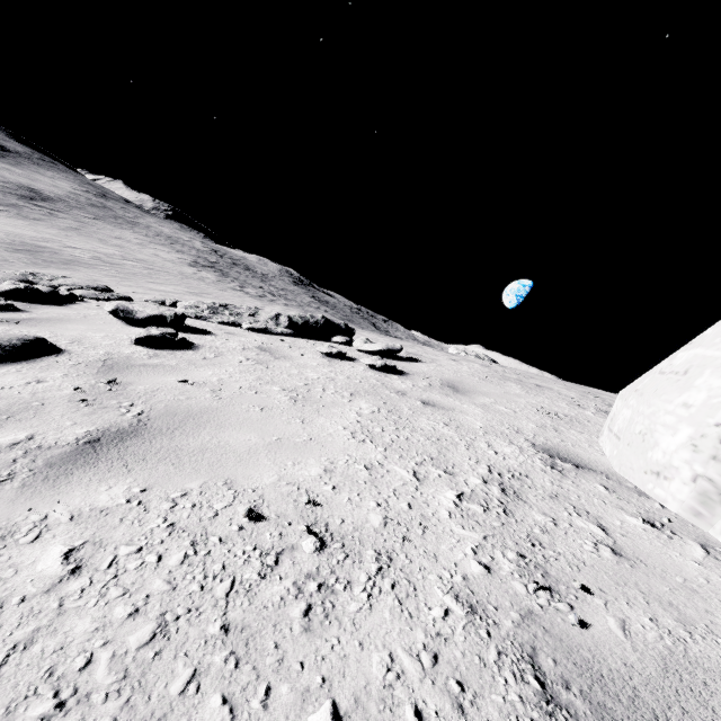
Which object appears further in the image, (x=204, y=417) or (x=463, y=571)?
(x=204, y=417)

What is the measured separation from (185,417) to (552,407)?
4.70 m

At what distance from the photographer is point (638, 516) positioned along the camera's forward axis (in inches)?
83.1

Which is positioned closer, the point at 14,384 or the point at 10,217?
the point at 14,384

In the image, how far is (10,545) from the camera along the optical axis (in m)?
1.28

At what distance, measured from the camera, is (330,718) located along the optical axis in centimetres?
91

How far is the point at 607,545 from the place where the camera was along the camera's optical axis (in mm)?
1814

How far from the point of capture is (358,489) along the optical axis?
1.99 m

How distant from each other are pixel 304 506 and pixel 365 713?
90 centimetres

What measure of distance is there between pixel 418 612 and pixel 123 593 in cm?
98

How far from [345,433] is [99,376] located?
2.24m

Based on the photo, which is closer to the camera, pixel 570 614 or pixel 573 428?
pixel 570 614

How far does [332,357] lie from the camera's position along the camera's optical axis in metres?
5.93

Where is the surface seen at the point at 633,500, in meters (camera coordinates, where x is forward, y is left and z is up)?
(2.35, -1.78, -0.91)

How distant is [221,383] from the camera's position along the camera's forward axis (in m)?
3.49

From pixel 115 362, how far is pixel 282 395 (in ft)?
5.85

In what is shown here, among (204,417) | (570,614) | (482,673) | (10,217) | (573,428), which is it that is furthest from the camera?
(10,217)

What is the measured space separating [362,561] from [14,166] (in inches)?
3953

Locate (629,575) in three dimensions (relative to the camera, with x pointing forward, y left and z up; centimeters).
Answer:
(162, -121, -96)

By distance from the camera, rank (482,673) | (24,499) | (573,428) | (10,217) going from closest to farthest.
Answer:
(482,673), (24,499), (573,428), (10,217)

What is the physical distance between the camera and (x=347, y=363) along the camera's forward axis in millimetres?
5637

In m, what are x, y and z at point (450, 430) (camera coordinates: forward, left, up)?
(3.13, -0.78, -0.61)

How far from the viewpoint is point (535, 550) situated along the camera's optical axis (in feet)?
5.56
